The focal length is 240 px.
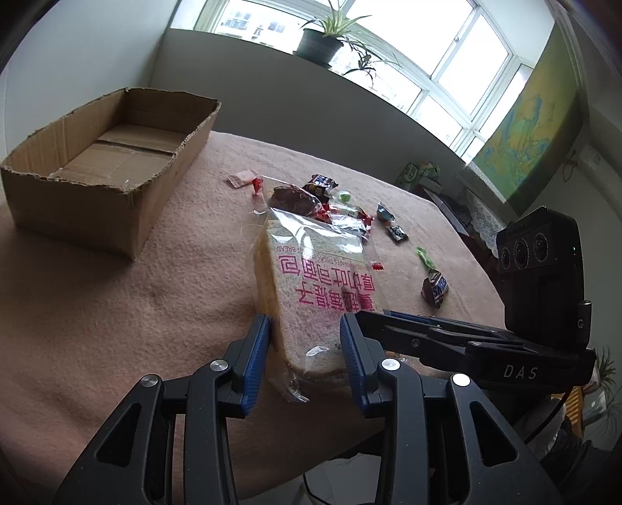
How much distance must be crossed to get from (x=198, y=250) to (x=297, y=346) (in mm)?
113

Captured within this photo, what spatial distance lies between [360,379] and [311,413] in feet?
0.263

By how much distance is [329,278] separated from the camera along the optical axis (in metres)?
0.131

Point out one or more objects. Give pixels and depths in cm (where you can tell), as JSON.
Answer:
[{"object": "bread bag", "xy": [319, 287], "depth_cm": 12.4}, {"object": "rough open cardboard box", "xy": [101, 163]}, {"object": "table", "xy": [117, 295], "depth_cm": 11.6}]

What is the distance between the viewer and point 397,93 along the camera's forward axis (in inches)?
54.32

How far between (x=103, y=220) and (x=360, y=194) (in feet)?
1.211

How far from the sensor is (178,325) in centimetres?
12.5

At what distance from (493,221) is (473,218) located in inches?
5.19

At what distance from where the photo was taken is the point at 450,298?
289 millimetres

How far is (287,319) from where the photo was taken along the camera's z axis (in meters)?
0.106

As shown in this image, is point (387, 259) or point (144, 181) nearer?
point (144, 181)

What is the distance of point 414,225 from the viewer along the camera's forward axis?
41.2cm

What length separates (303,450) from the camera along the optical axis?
0.105 m

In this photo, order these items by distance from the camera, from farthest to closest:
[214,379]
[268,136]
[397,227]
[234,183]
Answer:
[268,136], [397,227], [234,183], [214,379]

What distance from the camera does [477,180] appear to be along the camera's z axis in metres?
1.132

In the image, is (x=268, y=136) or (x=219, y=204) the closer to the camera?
(x=219, y=204)

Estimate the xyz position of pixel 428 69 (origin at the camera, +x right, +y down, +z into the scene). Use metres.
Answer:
(0.929, -1.446, 1.220)

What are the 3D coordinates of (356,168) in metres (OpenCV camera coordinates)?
(0.212, -0.384, 0.953)
